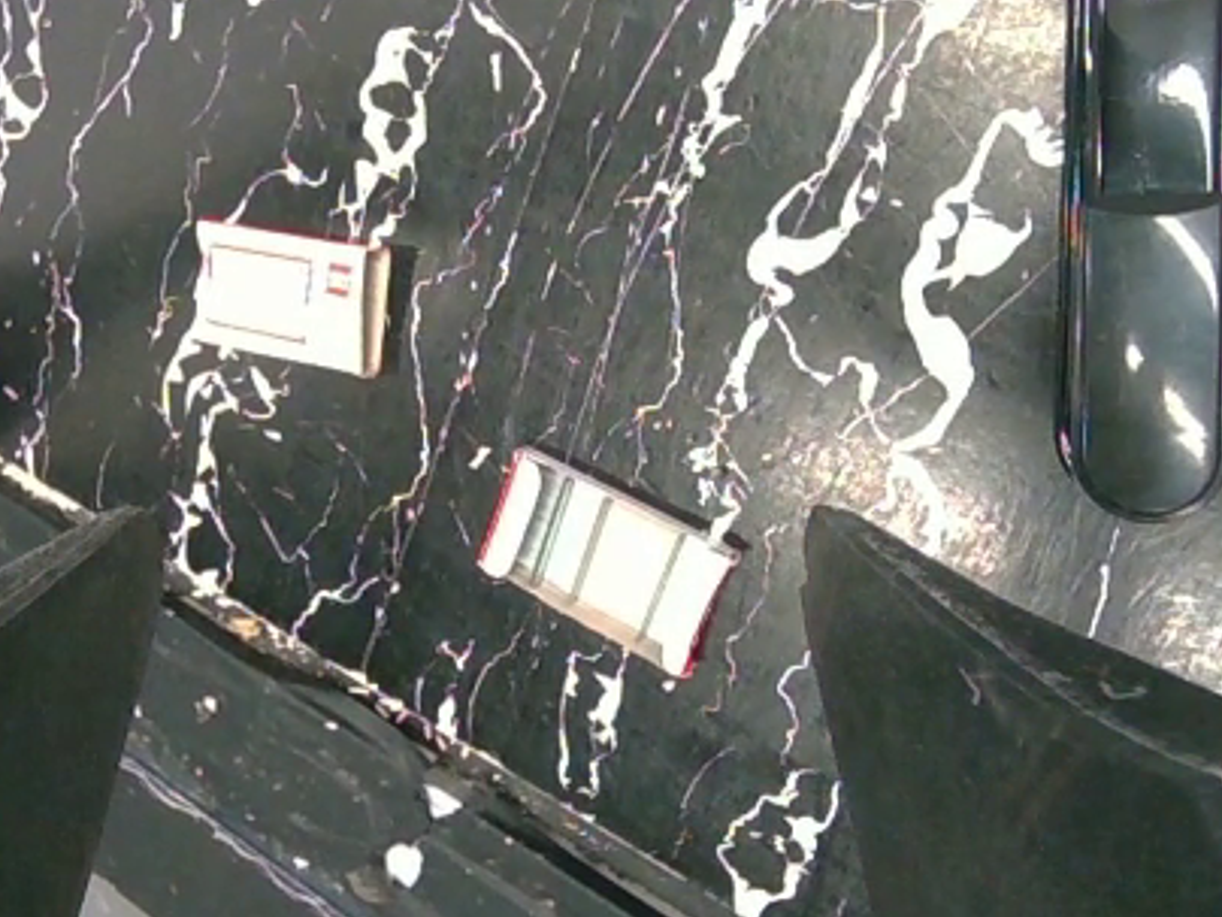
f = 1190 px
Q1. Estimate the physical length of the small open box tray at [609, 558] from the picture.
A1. Around 6.7 cm.

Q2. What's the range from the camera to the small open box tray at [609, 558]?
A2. Around 34.3 cm.

